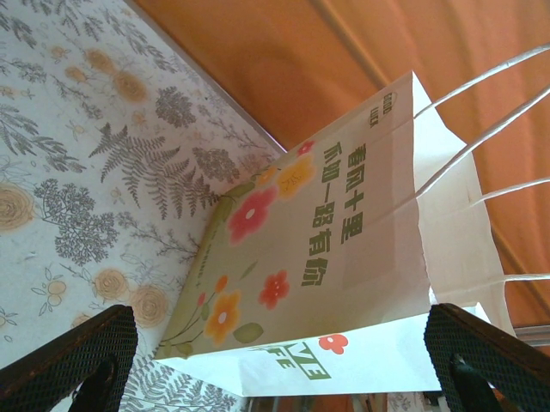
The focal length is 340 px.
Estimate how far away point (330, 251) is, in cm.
21.5
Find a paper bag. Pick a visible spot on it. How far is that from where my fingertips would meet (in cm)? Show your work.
Where the fingertips would meet: at (281, 320), depth: about 9.6 cm
Paper bag: at (323, 262), depth: about 21.4 cm
Forward = object depth - fingertip depth = 21.4 - 9.6 = 11.8 cm
Right of the fingertips: about 2.9 cm
Down from the fingertips: about 0.3 cm
Straight-line distance = sqrt(forward^2 + right^2 + down^2) = sqrt(11.8^2 + 2.9^2 + 0.3^2) = 12.2 cm
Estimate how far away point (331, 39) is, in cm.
45.6
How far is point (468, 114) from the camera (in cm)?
49.0
